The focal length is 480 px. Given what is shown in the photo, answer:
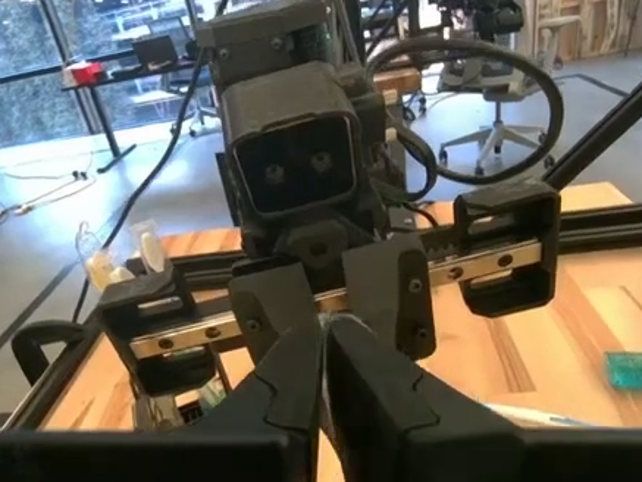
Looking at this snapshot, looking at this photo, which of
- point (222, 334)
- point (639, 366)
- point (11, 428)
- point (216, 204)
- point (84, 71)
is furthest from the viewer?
point (84, 71)

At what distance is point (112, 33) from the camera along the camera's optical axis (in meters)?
4.193

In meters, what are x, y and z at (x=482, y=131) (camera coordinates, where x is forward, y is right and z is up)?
(3.031, 0.989, 0.675)

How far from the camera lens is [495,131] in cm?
293.4

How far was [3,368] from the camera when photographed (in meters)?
1.902

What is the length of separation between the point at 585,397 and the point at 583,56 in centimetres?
450.8

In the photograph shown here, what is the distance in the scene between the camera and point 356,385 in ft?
0.256

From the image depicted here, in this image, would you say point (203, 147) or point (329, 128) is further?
point (203, 147)

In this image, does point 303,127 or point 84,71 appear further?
point 84,71

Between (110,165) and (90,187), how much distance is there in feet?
1.373

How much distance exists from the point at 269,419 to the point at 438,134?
11.394 feet

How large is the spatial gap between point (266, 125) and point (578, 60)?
15.918ft

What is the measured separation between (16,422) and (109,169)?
13.356ft

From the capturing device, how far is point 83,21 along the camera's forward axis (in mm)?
4157

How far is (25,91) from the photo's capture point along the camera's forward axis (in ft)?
14.515

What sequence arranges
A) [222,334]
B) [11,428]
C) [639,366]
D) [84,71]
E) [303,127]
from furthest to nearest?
[84,71] → [11,428] → [639,366] → [222,334] → [303,127]

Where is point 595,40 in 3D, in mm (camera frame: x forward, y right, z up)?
(4024, 2207, 1618)

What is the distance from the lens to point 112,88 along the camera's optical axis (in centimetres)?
416.0

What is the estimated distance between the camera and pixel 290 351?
8.2 centimetres

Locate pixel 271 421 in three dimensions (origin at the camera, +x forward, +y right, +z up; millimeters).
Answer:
(59, -6, -23)

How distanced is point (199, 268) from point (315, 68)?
543mm

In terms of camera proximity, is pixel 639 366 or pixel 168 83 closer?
pixel 639 366

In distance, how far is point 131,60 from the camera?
3.761 m
